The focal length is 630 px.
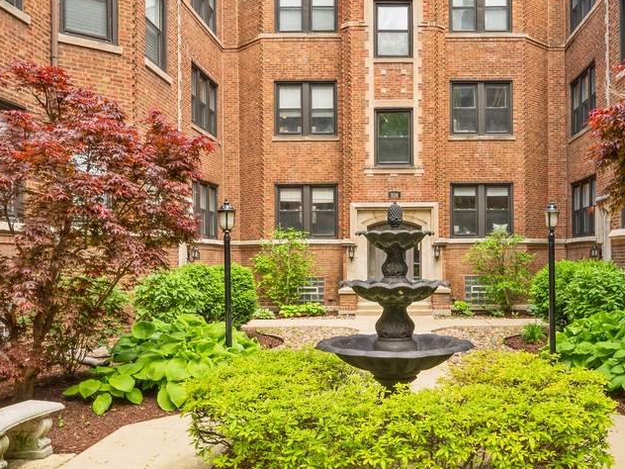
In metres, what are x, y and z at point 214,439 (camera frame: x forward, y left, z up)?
(4.60, 0.67, -1.50)

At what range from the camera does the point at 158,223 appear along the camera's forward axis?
7.61 m

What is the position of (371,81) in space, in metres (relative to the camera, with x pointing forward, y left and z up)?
(18.03, -1.79, 4.19)

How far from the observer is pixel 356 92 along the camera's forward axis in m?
18.0

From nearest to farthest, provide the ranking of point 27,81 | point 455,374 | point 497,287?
point 455,374 < point 27,81 < point 497,287

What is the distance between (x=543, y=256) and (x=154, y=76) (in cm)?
1103

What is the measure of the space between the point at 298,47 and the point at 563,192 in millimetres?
8646

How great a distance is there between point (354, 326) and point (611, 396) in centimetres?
740

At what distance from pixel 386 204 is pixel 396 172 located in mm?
923

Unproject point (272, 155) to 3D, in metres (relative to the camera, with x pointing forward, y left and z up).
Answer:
(18.69, 0.98, 2.16)

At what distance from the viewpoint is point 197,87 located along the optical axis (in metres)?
17.4

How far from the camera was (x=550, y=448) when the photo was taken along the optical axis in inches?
151

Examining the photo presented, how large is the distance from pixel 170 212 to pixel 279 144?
37.1 feet

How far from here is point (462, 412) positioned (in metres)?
3.83

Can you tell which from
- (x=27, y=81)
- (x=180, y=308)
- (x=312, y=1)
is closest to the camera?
(x=27, y=81)

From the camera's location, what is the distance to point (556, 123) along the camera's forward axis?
1787 centimetres

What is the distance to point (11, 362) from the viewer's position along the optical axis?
23.4 feet

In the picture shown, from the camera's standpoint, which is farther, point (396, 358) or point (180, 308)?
point (180, 308)

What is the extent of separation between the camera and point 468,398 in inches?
170

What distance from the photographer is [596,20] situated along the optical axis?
1486 cm

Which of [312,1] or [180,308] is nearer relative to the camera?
[180,308]

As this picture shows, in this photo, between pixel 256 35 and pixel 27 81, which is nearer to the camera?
pixel 27 81

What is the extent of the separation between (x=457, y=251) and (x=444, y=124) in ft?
12.1
